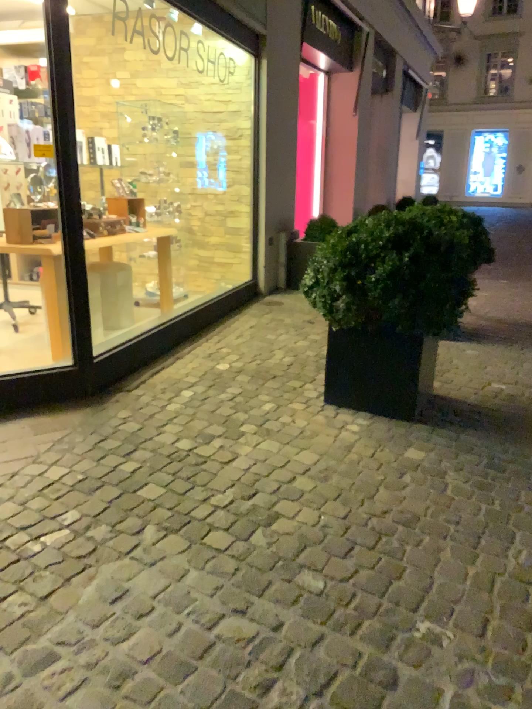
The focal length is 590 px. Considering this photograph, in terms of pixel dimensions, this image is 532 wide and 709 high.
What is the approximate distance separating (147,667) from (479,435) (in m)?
1.98

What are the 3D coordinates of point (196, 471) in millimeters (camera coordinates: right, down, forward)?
(-284, 517, 2465)

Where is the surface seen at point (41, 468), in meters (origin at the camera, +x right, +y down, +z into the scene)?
(-0.93, 0.50, 2.45)

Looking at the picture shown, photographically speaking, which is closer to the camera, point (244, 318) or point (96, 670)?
point (96, 670)

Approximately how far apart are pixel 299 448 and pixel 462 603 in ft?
3.48

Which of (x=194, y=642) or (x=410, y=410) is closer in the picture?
(x=194, y=642)

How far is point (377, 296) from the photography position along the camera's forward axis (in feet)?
8.98

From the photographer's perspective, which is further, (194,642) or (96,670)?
(194,642)

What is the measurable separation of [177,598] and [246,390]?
1.71 metres

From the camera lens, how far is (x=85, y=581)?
70.1 inches

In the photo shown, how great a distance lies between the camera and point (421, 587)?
183cm

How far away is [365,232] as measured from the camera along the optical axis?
2945 millimetres

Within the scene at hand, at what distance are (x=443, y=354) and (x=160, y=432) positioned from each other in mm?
2217

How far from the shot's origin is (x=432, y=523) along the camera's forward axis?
85.3 inches

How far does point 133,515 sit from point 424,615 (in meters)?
1.04

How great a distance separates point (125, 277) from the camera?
4.67 m

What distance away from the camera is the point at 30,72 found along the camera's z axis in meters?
4.44

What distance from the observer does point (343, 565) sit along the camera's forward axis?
1.92 meters

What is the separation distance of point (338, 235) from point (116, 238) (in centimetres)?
195

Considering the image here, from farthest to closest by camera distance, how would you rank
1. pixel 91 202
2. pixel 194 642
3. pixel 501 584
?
pixel 91 202, pixel 501 584, pixel 194 642

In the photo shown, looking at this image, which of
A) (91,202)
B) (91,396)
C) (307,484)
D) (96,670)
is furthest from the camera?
(91,202)

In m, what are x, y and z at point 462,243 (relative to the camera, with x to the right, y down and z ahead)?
(0.98, -0.51, 2.93)

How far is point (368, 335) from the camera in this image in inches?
118
